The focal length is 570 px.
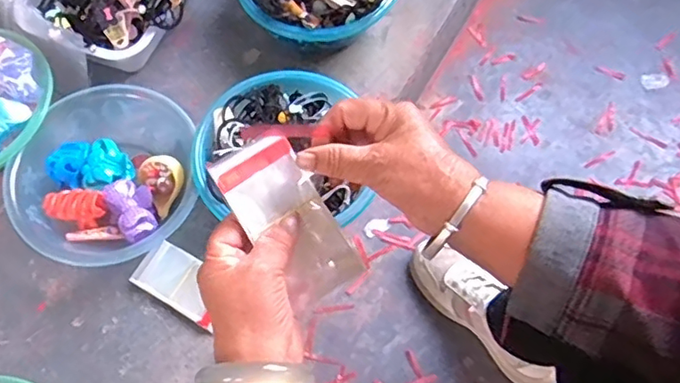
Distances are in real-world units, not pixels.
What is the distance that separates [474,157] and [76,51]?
65.1 centimetres

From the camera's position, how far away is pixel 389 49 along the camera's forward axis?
84.3cm

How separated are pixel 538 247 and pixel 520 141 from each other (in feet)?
2.30

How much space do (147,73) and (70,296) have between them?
1.103 ft

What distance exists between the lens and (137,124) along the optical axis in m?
0.76

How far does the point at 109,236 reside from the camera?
0.68 m

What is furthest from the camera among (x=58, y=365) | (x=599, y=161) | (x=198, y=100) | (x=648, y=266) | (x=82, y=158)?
(x=599, y=161)

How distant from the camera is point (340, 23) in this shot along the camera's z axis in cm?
79.6

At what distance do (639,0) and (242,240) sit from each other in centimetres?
107.6

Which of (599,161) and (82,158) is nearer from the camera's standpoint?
(82,158)

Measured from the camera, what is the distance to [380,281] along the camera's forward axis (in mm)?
891

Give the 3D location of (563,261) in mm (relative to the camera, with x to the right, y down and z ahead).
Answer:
(126, 40, 351)

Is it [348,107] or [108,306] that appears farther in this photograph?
[108,306]

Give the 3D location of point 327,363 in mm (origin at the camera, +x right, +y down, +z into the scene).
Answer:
(-21, 247, 825)

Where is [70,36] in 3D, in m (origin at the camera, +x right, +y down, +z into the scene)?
(-0.358, -0.207, 0.707)

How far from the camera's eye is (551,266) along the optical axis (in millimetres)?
353

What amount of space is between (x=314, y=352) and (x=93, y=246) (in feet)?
1.16

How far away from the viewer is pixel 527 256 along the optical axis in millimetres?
358

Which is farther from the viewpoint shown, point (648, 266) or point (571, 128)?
point (571, 128)

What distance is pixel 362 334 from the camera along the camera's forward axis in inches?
33.56

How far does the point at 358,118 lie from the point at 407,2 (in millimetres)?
556

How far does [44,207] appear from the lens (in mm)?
664

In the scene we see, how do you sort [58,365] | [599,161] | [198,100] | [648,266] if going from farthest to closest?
[599,161], [198,100], [58,365], [648,266]
